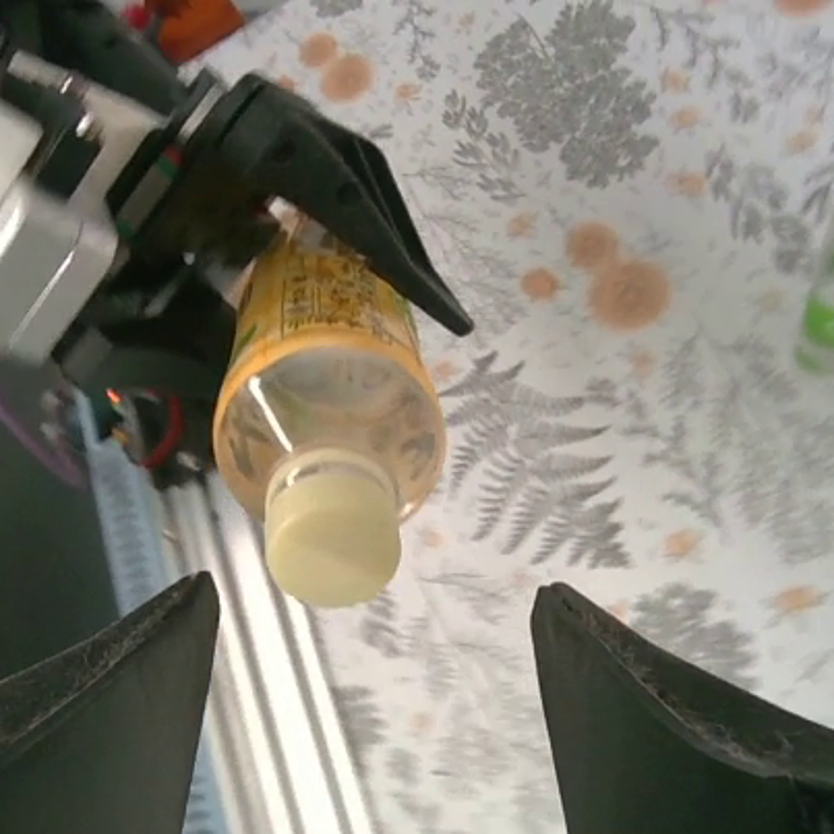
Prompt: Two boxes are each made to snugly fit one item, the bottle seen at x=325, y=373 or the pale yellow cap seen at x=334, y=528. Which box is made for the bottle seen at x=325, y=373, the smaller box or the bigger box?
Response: the bigger box

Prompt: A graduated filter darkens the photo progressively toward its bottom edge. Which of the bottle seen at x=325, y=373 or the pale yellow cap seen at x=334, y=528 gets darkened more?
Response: the pale yellow cap

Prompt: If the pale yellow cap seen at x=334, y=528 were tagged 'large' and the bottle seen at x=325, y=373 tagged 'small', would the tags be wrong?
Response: yes

